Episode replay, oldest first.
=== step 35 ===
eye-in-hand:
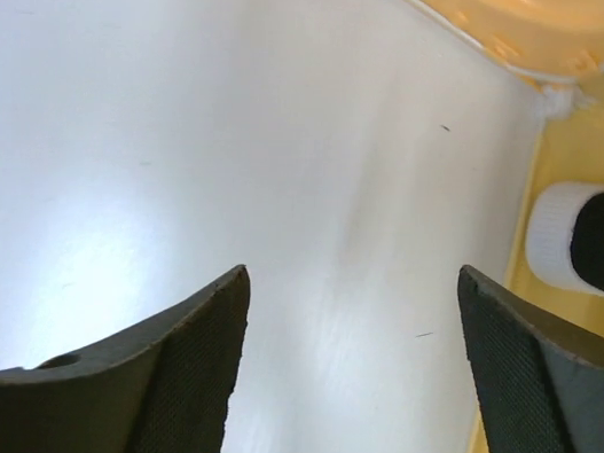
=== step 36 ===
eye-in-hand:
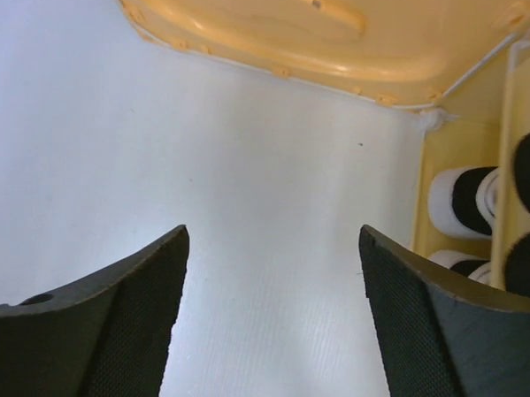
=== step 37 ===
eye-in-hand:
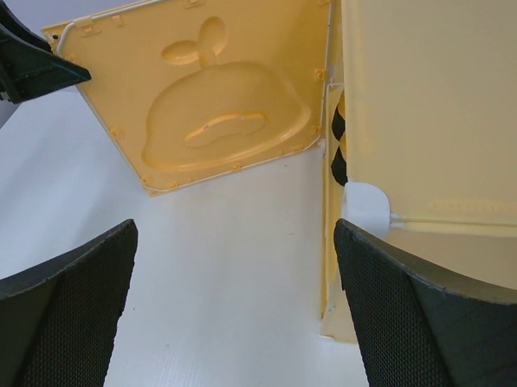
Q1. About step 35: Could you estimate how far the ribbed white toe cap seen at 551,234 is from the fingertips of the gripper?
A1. It measures 19 cm.

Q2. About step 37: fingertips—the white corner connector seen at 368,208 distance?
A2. roughly 8 cm

